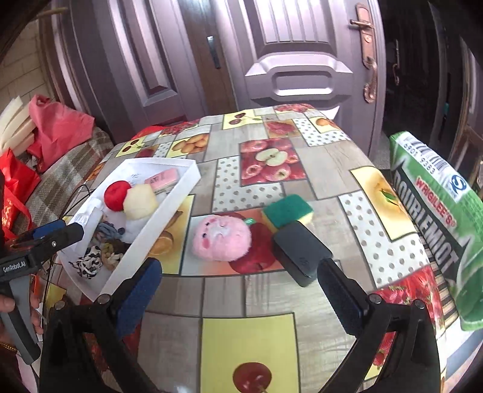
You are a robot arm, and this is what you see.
A grasp on the pink plush toy located at column 222, row 240 requires a jaw opening of about 7.0 cm.
Between the green-and-yellow sponge located at column 286, row 210 and the black case located at column 302, row 252, the nearer to the camera turns out to be the black case.
Of the pink plush toy located at column 222, row 240 and the white box located at column 151, row 226, the lower depth value goes to the pink plush toy.
